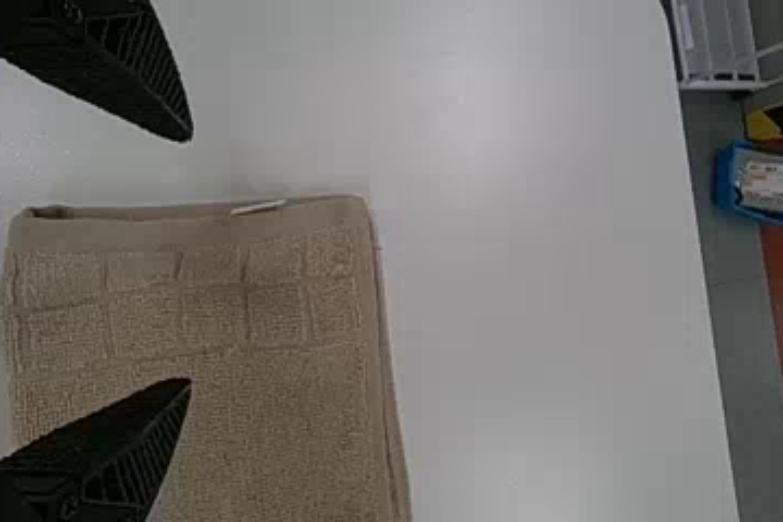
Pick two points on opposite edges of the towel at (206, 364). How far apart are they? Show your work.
Actual span ≈ 17.3 cm
Edge pixels: (9, 372), (387, 358)
Span in the image = √((387 - 9)² + (372 - 358)²) = 378 px
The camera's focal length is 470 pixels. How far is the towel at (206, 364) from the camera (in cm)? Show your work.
Depth = focal length × actual span / span in the image = 470 × 17.3 / 378 = 21.5 cm
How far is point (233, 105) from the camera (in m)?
0.24
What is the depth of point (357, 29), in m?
0.27
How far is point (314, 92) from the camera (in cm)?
25.5
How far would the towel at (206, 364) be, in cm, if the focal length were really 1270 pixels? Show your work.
Depth = focal length × actual span / span in the image = 1270 × 17.3 / 378 = 58.1 cm
